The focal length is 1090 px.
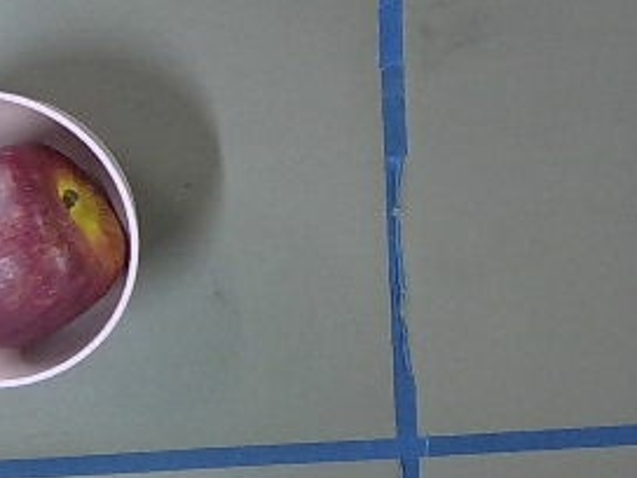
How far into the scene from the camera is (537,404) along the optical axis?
1.632 feet

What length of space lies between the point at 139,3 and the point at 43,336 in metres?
0.14

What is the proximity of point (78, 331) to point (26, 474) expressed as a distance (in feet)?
0.34

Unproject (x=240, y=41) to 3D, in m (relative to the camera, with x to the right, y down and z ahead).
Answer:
(-0.033, -0.084, 0.456)

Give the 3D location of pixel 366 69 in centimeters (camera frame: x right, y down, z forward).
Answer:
(2.0, -7.2, 45.7)

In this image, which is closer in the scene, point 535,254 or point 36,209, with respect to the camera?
point 36,209

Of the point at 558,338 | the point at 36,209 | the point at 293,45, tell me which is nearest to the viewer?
the point at 36,209

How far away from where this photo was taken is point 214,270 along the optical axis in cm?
48.5

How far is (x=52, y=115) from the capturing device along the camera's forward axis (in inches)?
16.31

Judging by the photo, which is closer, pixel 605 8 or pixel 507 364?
pixel 605 8

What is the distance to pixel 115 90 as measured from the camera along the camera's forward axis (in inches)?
18.30

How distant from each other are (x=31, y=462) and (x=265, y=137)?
0.614ft

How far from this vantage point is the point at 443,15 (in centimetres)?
45.0

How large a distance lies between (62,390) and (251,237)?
0.11m

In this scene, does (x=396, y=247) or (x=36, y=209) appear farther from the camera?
(x=396, y=247)

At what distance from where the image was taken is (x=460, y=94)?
45.9 centimetres

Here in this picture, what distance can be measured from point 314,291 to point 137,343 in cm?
8.4

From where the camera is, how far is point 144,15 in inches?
17.90

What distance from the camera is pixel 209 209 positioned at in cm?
47.8

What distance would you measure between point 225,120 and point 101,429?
0.508 ft

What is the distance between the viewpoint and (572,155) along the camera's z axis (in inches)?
18.29

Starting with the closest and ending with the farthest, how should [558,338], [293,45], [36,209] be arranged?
[36,209]
[293,45]
[558,338]

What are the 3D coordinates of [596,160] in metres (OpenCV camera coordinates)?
(0.120, -0.034, 0.465)
